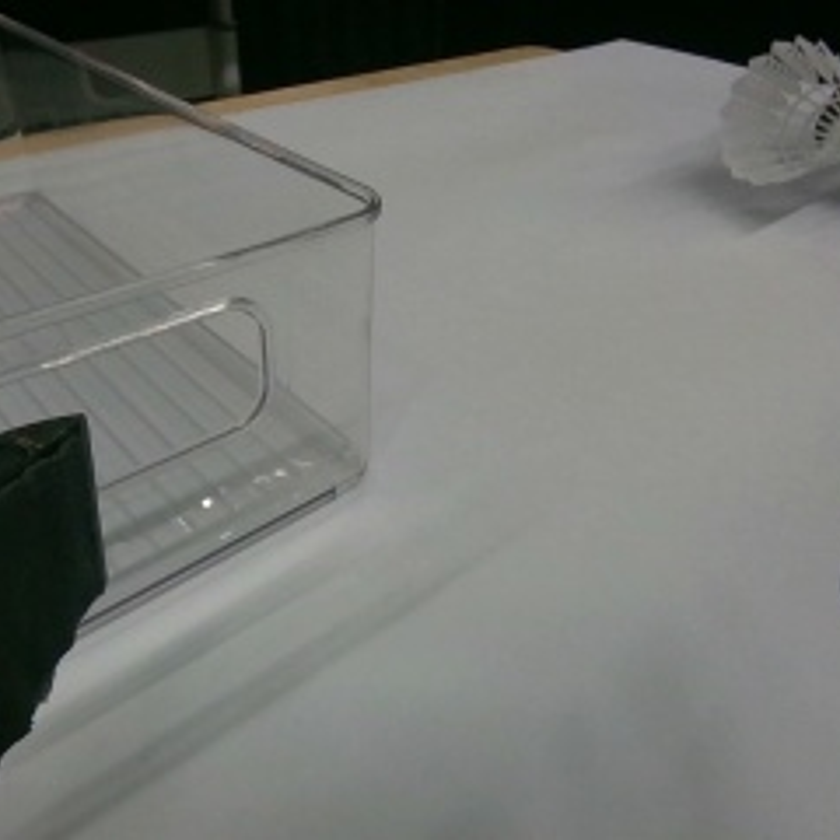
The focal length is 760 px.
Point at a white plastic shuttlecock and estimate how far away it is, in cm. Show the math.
Location: (796, 124)
Endpoints: (773, 51), (807, 172)
Apparent size = √((807 − 773)² + (172 − 51)²) = 126 px
True size ≈ 5.8 cm
Distance = focal length × true size / apparent size = 760 × 5.8 / 126 = 35.0 cm
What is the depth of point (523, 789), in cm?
14.6
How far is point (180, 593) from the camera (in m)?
0.178
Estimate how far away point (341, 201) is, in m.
0.168
